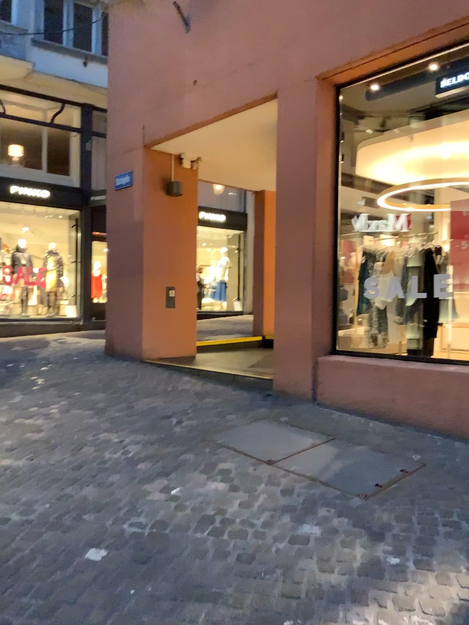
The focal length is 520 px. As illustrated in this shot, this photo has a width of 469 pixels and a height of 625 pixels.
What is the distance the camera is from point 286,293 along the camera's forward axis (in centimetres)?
494

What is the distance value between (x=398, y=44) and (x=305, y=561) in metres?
3.93

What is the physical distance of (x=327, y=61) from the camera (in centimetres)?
469

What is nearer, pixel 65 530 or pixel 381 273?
pixel 65 530

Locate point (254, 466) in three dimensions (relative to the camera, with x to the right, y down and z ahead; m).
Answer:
(0.13, 1.03, 3.31)

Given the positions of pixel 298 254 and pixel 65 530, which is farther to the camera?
pixel 298 254

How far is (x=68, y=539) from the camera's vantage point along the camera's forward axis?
2.44 metres

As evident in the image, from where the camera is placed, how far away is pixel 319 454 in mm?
3492

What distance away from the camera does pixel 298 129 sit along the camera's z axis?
4.98 m

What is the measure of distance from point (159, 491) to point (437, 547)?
1.48 m

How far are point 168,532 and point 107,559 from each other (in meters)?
0.33

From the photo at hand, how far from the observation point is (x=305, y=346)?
486cm

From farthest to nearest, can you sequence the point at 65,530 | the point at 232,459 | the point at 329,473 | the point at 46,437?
1. the point at 46,437
2. the point at 232,459
3. the point at 329,473
4. the point at 65,530

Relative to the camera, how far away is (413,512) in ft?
8.69

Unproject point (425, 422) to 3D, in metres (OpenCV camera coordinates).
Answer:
(1.48, 0.90, 4.00)

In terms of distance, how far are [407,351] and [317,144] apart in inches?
82.9

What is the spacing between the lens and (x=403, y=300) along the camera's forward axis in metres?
4.75

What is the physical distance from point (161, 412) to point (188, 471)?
1304 millimetres

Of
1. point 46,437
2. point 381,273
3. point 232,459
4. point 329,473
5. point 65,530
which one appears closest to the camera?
point 65,530

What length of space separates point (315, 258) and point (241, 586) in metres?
3.23

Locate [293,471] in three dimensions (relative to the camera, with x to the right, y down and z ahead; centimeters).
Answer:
(37, 103, 321)

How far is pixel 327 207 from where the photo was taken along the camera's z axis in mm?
4812

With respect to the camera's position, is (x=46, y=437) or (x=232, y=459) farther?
(x=46, y=437)
